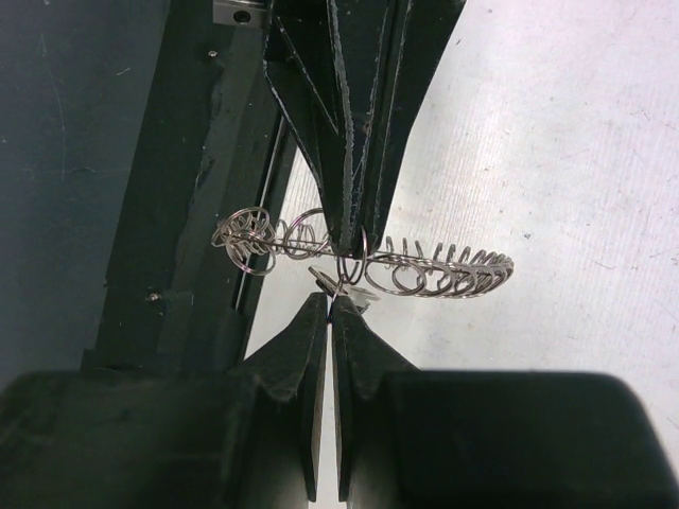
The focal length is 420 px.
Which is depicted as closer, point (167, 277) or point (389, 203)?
point (389, 203)

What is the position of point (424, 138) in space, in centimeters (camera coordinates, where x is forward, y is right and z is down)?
(37.9, 8.0, -10.4)

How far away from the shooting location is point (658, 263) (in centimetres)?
35.3

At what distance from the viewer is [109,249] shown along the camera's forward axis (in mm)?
416

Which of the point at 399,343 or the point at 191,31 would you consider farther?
the point at 191,31

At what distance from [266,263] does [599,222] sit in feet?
0.983

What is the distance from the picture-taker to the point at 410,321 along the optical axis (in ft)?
1.239

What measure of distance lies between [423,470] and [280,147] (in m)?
0.389

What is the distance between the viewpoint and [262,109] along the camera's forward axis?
1.304 ft

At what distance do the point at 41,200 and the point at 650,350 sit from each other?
0.592 m

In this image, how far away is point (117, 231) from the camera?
415 millimetres

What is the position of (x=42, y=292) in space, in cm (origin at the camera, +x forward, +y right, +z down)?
(42.6, -30.3, 4.0)

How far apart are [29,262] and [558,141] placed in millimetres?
528

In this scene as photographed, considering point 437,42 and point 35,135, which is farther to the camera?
point 35,135

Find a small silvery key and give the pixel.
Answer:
(342, 286)

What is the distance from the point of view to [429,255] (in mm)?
377

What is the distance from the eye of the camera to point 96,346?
417 millimetres

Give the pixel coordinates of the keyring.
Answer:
(424, 265)

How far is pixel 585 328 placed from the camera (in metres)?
0.359
